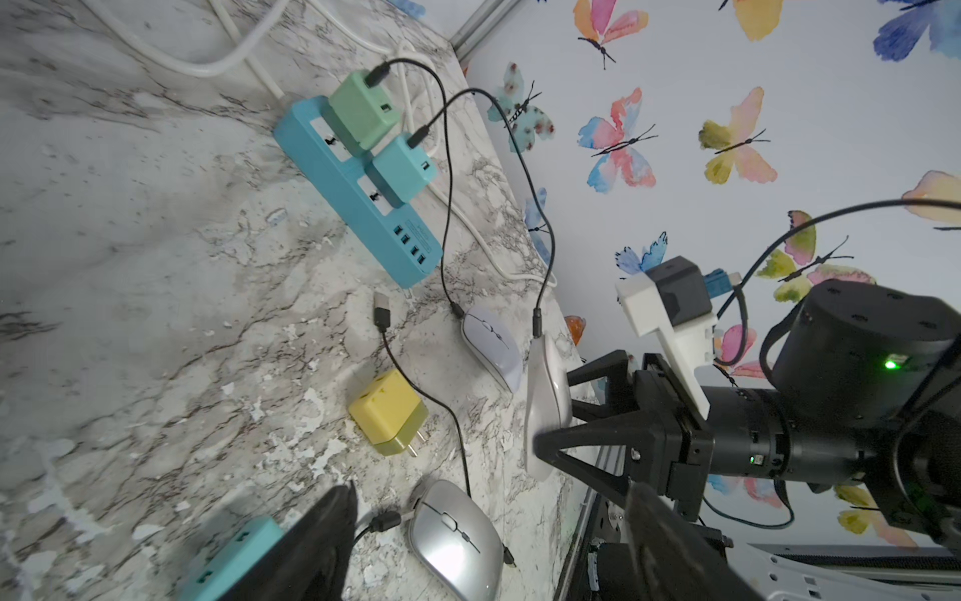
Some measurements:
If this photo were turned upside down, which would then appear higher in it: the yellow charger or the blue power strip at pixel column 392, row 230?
the yellow charger
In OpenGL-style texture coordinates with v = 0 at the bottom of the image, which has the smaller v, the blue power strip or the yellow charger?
the yellow charger
